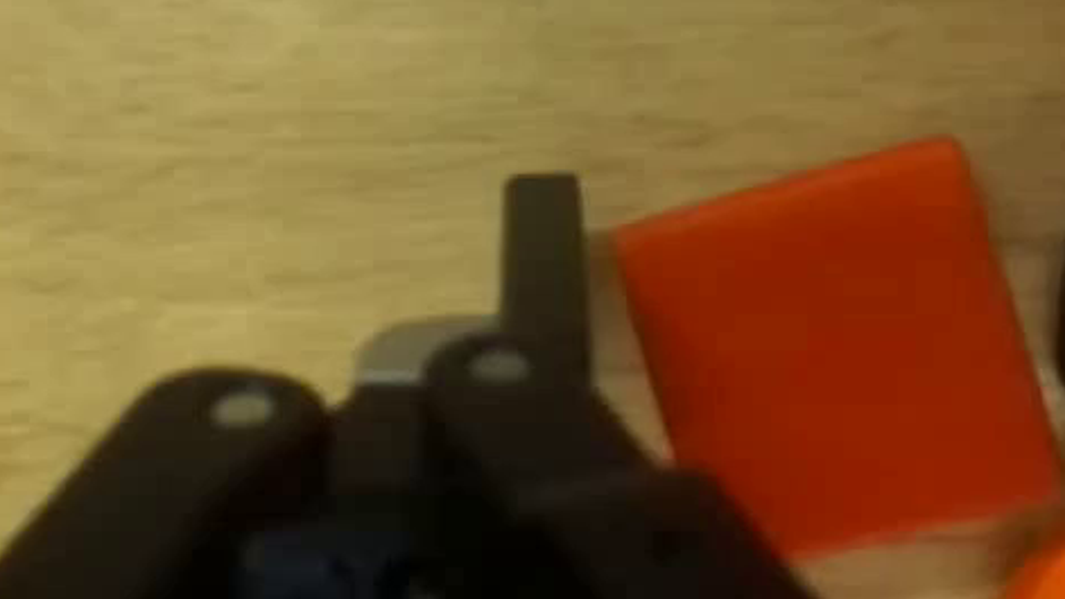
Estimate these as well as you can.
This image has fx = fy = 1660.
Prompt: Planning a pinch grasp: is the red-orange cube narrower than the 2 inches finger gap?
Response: yes

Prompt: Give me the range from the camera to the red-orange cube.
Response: 5.7 inches

